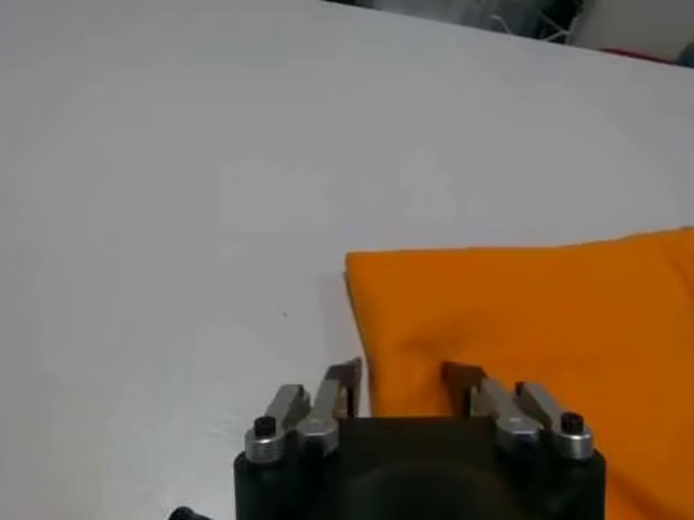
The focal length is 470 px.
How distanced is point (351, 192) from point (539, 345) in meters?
0.15

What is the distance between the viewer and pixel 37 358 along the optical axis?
0.21m

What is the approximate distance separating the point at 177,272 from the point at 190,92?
16.0 cm

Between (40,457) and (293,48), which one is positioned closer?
(40,457)

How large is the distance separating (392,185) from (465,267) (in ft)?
0.26

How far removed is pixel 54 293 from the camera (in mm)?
229

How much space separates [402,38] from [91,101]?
0.949ft

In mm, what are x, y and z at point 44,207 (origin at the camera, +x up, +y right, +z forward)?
(28, -159, 256)

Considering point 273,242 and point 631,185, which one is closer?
point 273,242

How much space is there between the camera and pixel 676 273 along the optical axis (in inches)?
11.98

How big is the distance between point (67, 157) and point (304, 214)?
14.0 centimetres

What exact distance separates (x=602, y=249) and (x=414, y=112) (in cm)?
18.1

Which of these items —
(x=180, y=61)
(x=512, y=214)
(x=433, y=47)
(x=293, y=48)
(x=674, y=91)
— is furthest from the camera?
(x=674, y=91)

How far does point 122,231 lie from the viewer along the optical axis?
0.26 meters

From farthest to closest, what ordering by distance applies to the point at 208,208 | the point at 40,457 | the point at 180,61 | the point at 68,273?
the point at 180,61 → the point at 208,208 → the point at 68,273 → the point at 40,457

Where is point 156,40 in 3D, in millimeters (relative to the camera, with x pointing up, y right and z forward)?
(171, -148, 374)

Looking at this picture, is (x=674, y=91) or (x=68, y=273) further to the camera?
(x=674, y=91)

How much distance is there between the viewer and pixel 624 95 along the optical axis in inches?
19.02

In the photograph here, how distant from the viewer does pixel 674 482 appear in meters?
0.21

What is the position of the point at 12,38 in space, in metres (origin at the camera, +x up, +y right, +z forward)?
(0.154, -0.232, 0.340)

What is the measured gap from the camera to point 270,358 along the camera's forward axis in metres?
0.22

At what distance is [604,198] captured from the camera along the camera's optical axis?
0.35 metres

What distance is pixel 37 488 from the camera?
0.590 feet
